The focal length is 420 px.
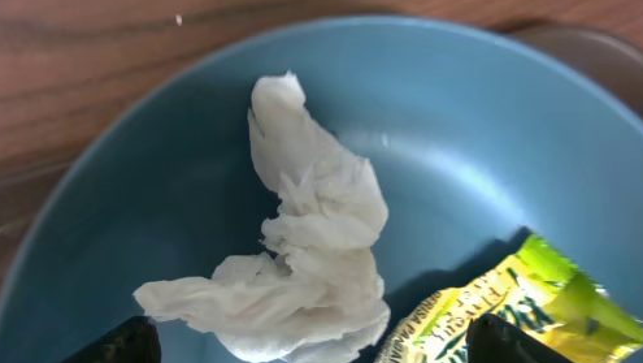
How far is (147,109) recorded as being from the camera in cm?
11.0

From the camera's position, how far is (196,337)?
0.142 m

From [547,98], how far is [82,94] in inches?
6.46

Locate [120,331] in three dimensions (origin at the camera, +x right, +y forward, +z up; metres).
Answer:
(-0.041, 0.084, -0.030)

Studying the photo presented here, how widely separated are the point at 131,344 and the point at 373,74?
0.100 metres

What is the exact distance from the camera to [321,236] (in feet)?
0.400

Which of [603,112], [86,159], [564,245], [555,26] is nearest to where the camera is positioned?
[86,159]

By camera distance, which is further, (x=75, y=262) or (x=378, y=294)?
(x=378, y=294)

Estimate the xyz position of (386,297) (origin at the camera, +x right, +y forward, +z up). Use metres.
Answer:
(0.023, 0.153, -0.042)

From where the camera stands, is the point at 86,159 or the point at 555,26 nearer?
the point at 86,159

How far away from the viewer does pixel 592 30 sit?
0.618 ft

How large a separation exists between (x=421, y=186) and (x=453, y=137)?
2.2cm

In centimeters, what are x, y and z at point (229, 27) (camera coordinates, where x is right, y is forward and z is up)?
(-3.8, 17.2, 6.3)

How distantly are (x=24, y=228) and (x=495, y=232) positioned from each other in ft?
0.563

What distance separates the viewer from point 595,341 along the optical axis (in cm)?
13.3

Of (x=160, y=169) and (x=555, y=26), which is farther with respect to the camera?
(x=555, y=26)

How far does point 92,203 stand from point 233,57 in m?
0.055

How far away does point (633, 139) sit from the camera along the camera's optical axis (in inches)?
4.88

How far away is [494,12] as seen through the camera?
185 millimetres

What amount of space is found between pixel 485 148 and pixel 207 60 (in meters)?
0.096

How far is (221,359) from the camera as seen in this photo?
0.468 ft

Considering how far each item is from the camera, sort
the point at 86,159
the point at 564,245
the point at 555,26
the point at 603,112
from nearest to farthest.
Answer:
the point at 86,159 → the point at 603,112 → the point at 564,245 → the point at 555,26

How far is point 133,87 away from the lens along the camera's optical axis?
6.42 inches
